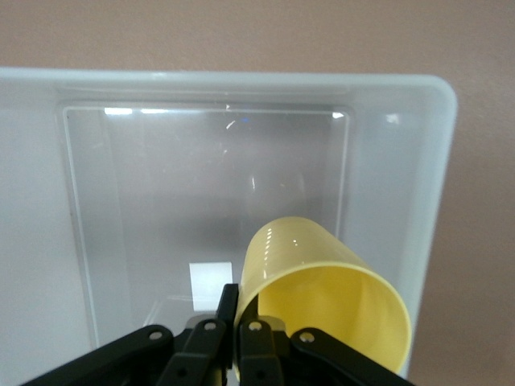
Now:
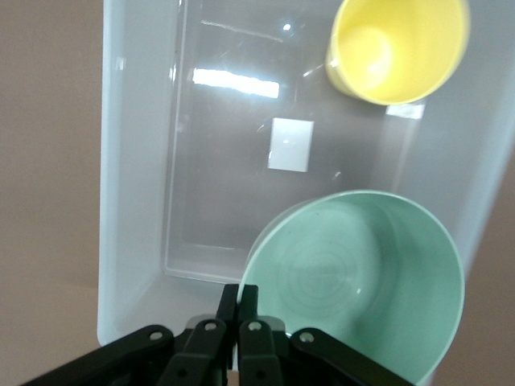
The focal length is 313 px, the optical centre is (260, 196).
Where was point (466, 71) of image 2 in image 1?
[381, 194]
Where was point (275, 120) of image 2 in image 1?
[190, 264]
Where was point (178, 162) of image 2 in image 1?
[99, 316]
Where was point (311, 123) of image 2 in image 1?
[229, 263]
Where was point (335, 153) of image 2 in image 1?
hidden
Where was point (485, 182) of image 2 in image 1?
[420, 293]
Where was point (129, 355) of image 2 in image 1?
on the gripper
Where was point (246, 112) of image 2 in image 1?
[159, 261]
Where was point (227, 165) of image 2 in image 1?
[150, 312]
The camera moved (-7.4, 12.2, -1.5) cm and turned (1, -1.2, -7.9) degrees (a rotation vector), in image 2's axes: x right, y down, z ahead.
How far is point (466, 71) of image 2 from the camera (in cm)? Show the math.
Match in image 1: (381, 194)
Lens distortion: small
Corrected for the turn = (381, 194) rotated by (-1, 1.2, 7.9) degrees = (387, 217)
Parallax in y = 217 - 71 = 146 px
Pixels from centre = 217 - 196 = 21 px
Depth = (focal length · move down - pixels from centre · move ahead) / parallax = (313 · 12.2 - 21 · (-1.5)) / 146 = (3818.6 - (-31.5)) / 146 = 3850.1 / 146 = 26.4 cm
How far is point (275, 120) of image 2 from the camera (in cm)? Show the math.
Match in image 1: (190, 264)
Lens distortion: small
Corrected for the turn = (190, 264) rotated by (-1, 1.2, 7.9) degrees = (188, 260)
Parallax in y = 260 - 120 = 140 px
Pixels from centre = 260 - 196 = 64 px
Depth = (focal length · move down - pixels from centre · move ahead) / parallax = (313 · 12.2 - 64 · (-1.5)) / 140 = (3818.6 - (-96)) / 140 = 3914.6 / 140 = 28.0 cm
